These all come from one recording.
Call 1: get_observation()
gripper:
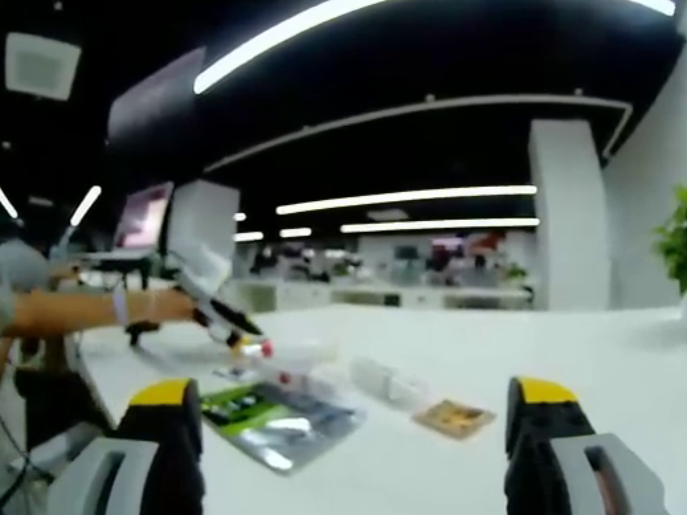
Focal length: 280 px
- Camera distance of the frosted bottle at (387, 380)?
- ~28.9 cm
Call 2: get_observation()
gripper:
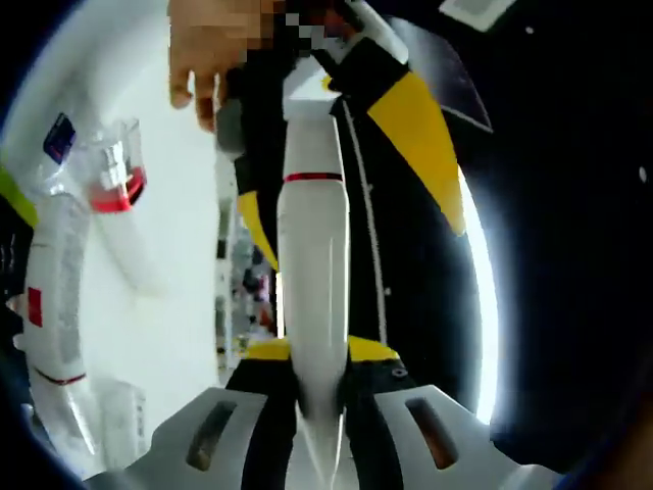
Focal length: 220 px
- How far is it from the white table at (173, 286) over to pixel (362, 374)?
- ~34.8 cm
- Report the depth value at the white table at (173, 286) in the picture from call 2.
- ~29.7 cm
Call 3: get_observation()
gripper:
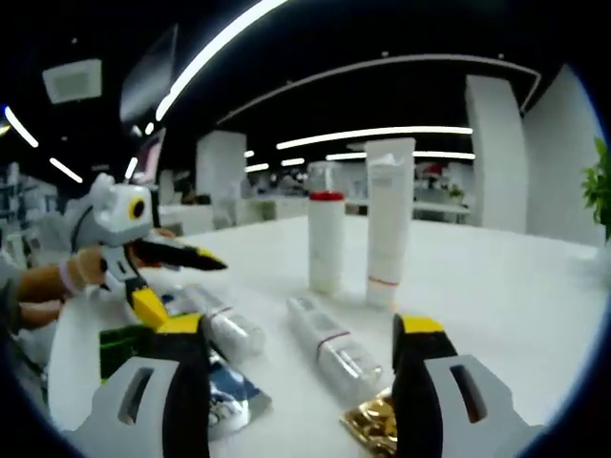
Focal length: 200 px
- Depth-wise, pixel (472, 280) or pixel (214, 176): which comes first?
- Pixel (472, 280)
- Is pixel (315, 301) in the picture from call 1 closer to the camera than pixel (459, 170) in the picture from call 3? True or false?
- True
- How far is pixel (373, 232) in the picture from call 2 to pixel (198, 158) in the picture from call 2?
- ~281.1 cm
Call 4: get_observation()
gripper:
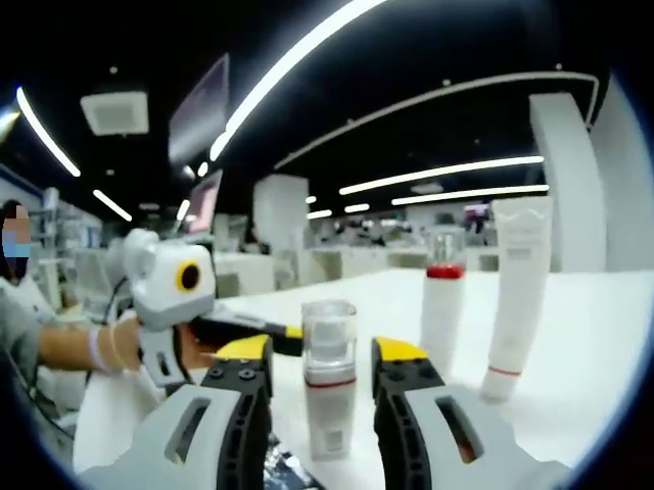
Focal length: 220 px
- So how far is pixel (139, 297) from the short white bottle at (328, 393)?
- ~15.5 cm
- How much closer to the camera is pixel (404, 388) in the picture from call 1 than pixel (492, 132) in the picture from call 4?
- 211.4 cm
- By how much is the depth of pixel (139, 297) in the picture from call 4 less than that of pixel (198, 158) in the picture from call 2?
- 27.6 cm
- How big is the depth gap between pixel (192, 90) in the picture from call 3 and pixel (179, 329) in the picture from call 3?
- ~253.6 cm
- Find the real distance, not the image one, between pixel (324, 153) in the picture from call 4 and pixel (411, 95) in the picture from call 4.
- ~225.0 cm
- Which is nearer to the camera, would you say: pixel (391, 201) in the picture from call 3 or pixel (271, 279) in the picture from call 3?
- Pixel (391, 201) in the picture from call 3
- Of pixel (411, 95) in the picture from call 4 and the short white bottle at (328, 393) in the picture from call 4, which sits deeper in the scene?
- Pixel (411, 95) in the picture from call 4
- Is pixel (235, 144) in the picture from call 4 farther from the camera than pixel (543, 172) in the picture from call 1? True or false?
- True
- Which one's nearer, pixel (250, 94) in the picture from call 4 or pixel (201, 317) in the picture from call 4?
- Pixel (201, 317) in the picture from call 4
